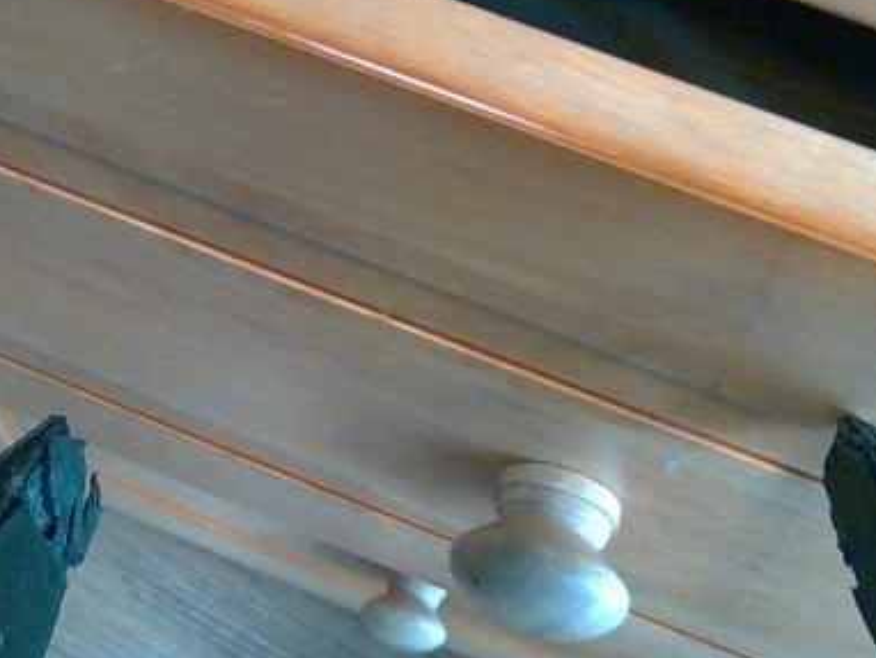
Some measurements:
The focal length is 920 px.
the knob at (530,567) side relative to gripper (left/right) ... Right.
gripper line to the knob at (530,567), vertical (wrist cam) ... 2.3 centimeters down.
